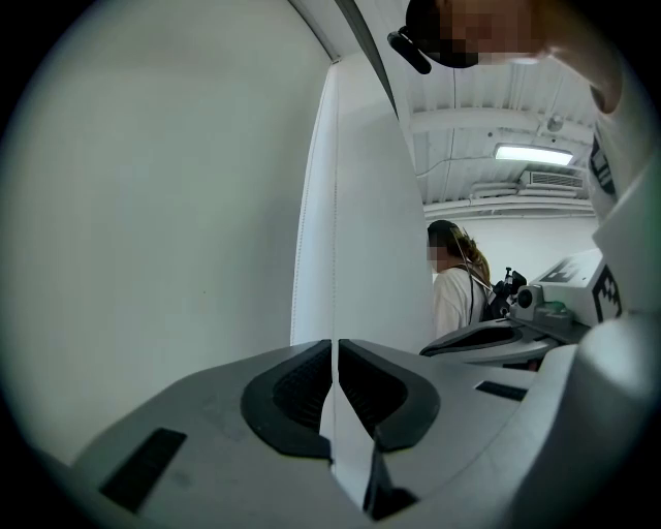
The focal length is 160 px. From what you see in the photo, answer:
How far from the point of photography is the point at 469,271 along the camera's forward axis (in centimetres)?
43.9

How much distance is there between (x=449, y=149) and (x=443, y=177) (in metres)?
0.477

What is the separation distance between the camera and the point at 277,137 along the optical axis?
7.75 inches

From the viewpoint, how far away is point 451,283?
420 millimetres

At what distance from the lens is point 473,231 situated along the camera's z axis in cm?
184.9

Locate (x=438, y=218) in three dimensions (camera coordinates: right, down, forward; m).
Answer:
(1.659, -0.710, 2.087)

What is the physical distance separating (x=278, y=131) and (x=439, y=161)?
2136mm

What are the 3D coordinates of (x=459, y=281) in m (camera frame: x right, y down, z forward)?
(0.409, 0.055, 0.416)

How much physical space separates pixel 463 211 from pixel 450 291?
86.01 inches

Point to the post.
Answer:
(356,228)

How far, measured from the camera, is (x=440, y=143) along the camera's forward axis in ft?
3.981

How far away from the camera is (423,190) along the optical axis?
201.9cm

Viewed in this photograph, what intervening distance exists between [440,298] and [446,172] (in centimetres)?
209.2

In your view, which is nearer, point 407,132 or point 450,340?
point 450,340

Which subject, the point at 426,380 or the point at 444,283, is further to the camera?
the point at 444,283

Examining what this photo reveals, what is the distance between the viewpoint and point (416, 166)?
1.608m

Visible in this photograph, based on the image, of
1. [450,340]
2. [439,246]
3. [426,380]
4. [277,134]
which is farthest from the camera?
[439,246]

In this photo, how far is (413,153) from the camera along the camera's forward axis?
127.9 centimetres
